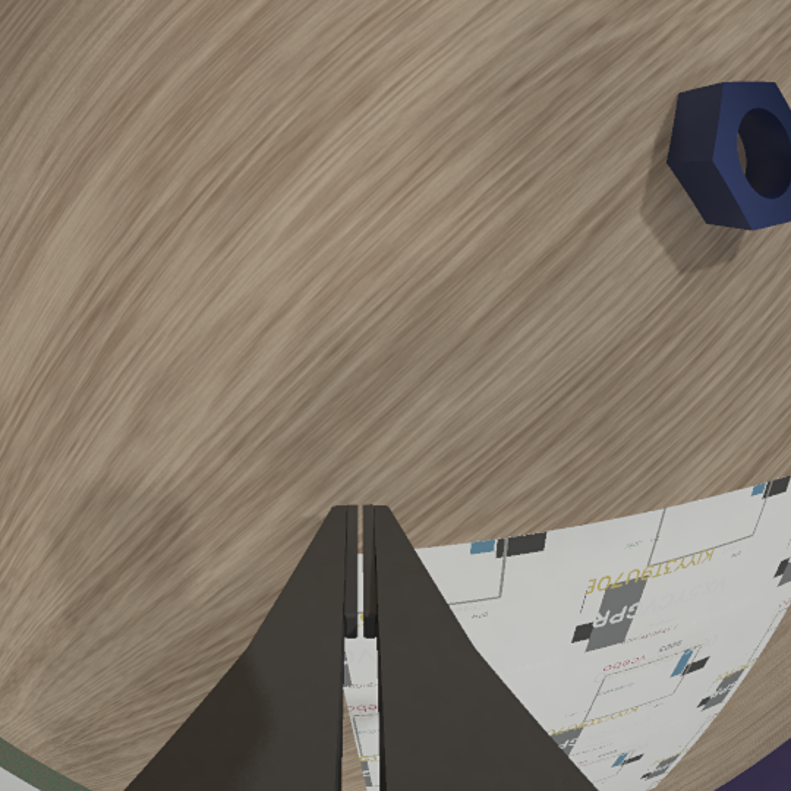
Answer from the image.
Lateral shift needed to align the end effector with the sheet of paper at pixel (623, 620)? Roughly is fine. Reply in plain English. 92 mm to the right to line up with the sheet of paper.
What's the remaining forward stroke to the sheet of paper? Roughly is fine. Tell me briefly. Something like 13 mm.
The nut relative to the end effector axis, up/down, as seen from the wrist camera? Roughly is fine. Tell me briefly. Move 77 mm up.
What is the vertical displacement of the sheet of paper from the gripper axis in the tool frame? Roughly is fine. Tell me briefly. Around 65 mm down, I think.
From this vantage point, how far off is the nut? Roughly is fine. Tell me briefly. Looks like 67 mm.
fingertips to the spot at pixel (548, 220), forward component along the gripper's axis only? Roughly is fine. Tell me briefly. Something like 20 mm.
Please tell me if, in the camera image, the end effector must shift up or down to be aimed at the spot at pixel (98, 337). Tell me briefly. Shift up.
